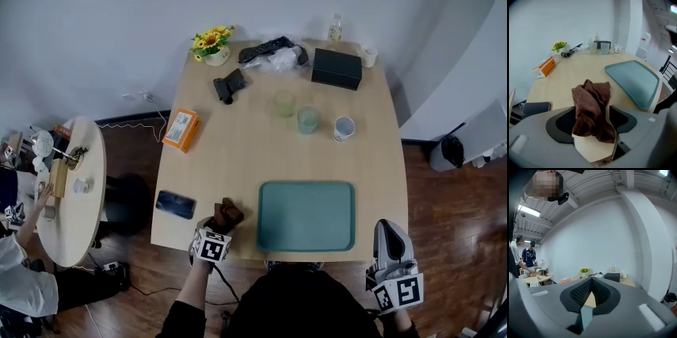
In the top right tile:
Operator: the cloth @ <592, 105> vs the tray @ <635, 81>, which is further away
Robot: tray
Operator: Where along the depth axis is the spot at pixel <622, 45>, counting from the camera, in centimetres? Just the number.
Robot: 78.5
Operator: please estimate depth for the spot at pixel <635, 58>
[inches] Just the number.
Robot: 14.5
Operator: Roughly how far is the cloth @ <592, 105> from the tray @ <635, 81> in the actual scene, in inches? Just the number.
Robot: 8.4
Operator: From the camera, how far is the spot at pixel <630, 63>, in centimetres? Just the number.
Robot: 29.4
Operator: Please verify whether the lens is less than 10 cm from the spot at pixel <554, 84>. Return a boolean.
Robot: false
